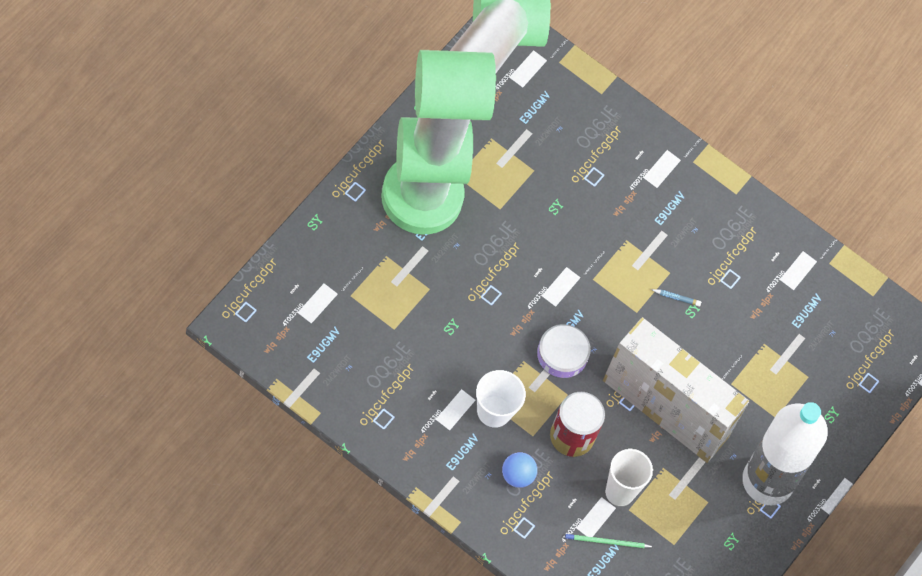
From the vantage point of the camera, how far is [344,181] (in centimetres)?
526.8

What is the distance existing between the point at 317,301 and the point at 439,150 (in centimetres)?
35.9

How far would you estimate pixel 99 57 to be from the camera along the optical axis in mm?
5983

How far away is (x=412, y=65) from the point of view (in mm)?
6060

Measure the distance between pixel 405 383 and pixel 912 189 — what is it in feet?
4.608

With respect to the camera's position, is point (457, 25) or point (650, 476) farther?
point (457, 25)

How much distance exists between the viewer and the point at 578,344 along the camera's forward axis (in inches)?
203.25

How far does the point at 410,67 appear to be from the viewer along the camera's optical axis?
6.058 metres

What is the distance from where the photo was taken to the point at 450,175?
507.8 cm

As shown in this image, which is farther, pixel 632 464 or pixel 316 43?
pixel 316 43

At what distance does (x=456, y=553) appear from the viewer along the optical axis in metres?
5.672

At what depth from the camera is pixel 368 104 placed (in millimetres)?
6014

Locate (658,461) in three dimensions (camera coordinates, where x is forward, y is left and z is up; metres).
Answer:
(5.135, -0.324, -0.284)

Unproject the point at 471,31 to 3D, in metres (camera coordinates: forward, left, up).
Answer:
(4.943, -0.016, 0.405)

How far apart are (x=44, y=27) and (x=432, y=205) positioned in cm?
114.3

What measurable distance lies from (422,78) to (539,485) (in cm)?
73.2

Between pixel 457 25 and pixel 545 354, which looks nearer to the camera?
pixel 545 354
